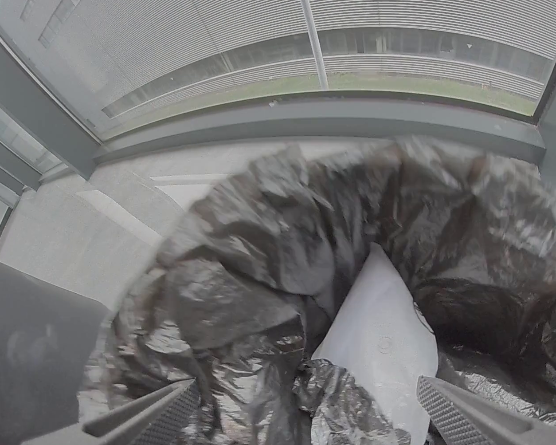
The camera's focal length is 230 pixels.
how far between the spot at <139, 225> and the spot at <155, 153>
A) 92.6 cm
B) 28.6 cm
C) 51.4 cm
B

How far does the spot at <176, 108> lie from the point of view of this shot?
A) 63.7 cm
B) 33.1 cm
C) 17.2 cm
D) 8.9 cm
A

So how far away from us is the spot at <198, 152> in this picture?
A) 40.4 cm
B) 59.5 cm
B

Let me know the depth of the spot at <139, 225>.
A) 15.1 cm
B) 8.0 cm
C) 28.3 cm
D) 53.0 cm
D

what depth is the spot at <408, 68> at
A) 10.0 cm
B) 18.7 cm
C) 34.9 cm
C

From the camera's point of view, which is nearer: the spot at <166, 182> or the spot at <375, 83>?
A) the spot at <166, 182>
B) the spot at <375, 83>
B

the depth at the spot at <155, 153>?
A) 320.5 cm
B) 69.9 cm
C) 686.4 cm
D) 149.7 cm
B

